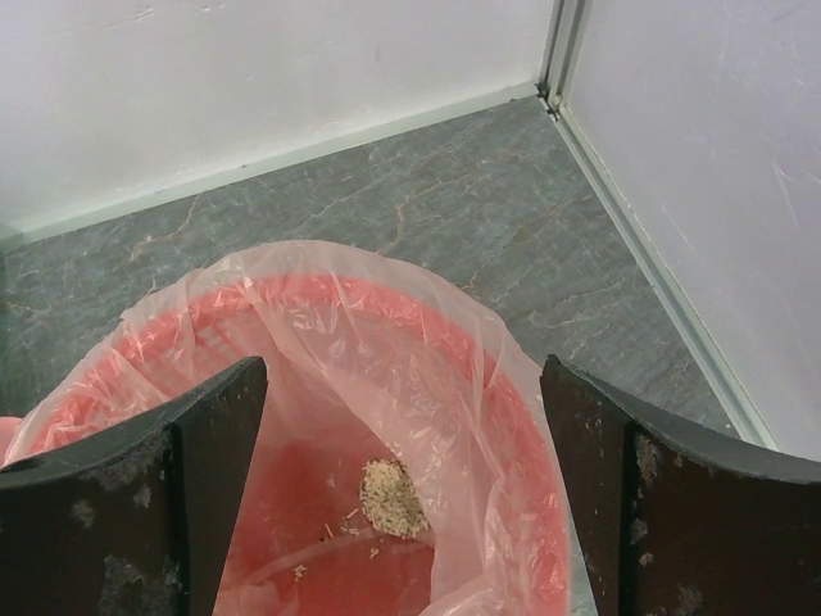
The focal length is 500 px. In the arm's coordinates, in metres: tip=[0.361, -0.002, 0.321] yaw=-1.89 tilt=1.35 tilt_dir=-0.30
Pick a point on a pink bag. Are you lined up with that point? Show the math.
Pink bag: pixel (391, 366)
Spot straight below the gripper: (427, 461)
Gap right in the picture ≈ -0.017 m
Gap up in the picture ≈ 0.046 m
Picture right, in the arm's axes = (cos(yaw), sin(yaw)) = (cos(-1.89), sin(-1.89)) = (-0.314, -0.949)
Picture up, in the arm's axes = (-sin(yaw), cos(yaw)) = (0.949, -0.314)
Move = gap right × picture right + gap up × picture up = -0.017 × (-0.314, -0.949) + 0.046 × (0.949, -0.314) = (0.049, 0.002) m
Target = tip + move = (0.361, -0.002) + (0.049, 0.002) = (0.410, 0.000) m
Length of the move = √(0.049² + 0.002²) = 0.049 m
Lined up (within 0.02 m)? 0.049 ≥ 0.02, so no
